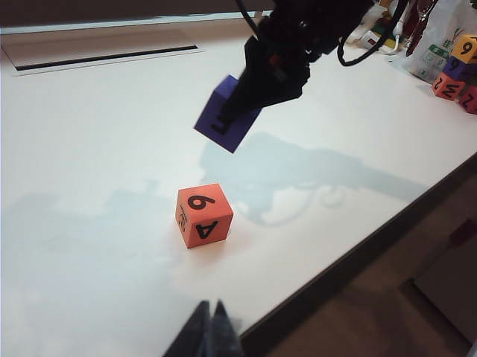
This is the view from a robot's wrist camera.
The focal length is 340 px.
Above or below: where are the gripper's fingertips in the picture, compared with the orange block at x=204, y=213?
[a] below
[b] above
[a] below
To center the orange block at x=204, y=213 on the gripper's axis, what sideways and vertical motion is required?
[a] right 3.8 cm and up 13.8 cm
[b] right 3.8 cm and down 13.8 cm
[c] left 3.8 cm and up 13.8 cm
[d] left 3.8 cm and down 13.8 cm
[d] left 3.8 cm and down 13.8 cm
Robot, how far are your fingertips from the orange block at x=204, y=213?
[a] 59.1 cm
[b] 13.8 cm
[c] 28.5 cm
[c] 28.5 cm
